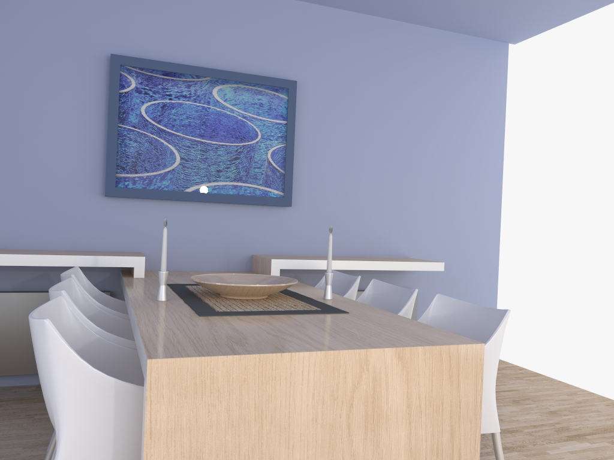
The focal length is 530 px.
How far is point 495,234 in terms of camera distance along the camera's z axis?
4543 mm

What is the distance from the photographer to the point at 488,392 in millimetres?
1848

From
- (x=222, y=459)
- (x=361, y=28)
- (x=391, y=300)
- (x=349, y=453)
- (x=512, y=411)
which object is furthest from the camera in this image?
(x=361, y=28)

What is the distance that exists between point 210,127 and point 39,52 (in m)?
1.12

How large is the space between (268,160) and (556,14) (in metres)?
2.37

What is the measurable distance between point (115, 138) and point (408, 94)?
2.24 meters

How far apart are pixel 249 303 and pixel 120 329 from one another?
622 mm

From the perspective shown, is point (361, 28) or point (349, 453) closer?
point (349, 453)

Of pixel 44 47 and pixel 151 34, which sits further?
pixel 151 34

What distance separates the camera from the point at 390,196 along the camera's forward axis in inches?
164

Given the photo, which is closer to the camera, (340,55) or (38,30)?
(38,30)

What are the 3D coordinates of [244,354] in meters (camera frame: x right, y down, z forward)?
(-0.16, 0.32, 1.37)

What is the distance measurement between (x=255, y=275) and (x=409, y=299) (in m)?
0.78

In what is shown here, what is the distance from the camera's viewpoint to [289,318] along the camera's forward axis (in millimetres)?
1929

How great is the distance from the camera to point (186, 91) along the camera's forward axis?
3529mm

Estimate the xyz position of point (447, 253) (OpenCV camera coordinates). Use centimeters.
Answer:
(116, 19, 437)

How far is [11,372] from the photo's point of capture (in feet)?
10.5

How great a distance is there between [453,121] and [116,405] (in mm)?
3676

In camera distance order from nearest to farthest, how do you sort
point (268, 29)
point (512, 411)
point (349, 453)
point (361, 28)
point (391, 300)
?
point (349, 453)
point (391, 300)
point (512, 411)
point (268, 29)
point (361, 28)

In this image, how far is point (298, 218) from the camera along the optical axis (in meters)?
3.90

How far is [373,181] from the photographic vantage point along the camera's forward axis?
13.5 feet

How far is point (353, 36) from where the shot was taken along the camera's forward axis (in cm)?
403

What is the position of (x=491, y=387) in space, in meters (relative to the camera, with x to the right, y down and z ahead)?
(0.64, 0.55, 1.85)
